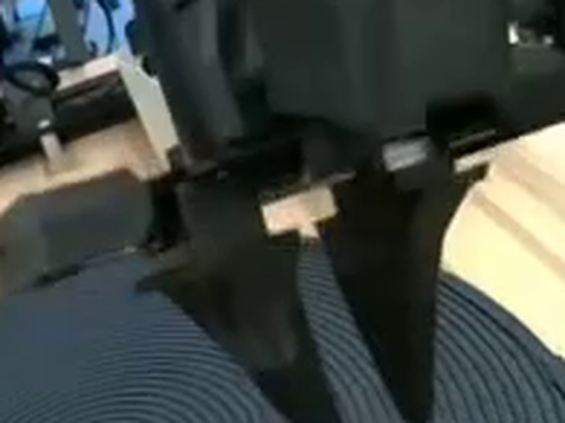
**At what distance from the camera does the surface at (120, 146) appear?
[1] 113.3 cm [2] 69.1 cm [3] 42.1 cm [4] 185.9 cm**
2

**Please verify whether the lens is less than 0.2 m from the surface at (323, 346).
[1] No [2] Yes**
1

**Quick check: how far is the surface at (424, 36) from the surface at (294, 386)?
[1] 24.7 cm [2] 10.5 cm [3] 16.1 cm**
2

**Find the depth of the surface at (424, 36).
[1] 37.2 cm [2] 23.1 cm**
2

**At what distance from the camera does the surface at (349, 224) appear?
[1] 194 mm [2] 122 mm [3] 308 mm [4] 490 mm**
3

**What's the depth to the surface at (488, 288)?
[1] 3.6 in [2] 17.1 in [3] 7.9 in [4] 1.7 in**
2

